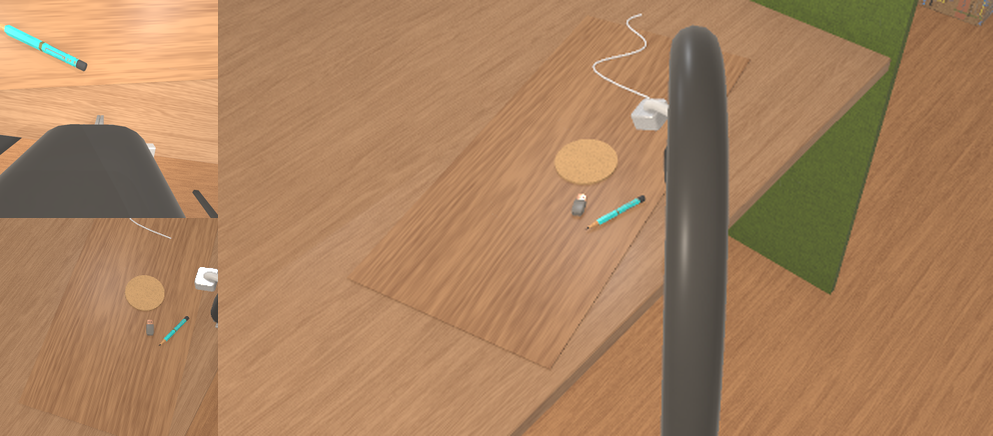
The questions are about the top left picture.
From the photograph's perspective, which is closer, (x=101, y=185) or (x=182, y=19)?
(x=101, y=185)

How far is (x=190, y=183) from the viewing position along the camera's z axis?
1160 millimetres

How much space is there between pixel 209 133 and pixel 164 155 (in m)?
0.075

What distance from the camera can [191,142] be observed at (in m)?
0.163

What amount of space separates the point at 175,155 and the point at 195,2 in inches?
7.68

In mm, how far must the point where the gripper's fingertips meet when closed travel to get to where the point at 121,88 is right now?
49

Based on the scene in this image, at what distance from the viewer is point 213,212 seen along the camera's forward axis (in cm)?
100.2

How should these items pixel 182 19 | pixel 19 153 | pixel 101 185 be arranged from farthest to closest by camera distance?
pixel 19 153 > pixel 182 19 > pixel 101 185

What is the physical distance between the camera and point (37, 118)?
0.141m

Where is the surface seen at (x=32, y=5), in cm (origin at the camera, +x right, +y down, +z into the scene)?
(-7.3, -9.9, 10.0)

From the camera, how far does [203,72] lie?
12.6cm

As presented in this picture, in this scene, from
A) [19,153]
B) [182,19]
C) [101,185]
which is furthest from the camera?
[19,153]

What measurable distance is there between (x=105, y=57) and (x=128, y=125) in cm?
9.2

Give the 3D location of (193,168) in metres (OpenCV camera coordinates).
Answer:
(0.878, 0.620, 1.087)

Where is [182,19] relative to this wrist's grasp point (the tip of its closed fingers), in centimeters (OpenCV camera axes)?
(8.6, -10.8, -3.1)

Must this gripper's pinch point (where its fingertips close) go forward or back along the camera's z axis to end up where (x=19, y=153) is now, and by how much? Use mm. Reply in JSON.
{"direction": "forward", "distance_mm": 812}

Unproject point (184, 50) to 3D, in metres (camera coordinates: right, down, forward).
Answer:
(0.085, -0.065, 0.118)

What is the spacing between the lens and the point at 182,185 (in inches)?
46.00

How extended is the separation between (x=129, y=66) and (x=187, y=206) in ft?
6.440

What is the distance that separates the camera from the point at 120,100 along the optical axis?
137 mm

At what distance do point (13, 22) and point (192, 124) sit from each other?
9.68 inches

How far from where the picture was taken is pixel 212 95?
13.9 cm

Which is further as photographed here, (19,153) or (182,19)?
(19,153)

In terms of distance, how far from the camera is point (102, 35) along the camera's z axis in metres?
0.110

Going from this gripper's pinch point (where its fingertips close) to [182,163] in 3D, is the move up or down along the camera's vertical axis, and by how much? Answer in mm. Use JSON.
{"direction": "down", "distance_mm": 536}

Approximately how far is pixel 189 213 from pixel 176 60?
6.843 ft

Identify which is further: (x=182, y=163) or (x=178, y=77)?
(x=182, y=163)
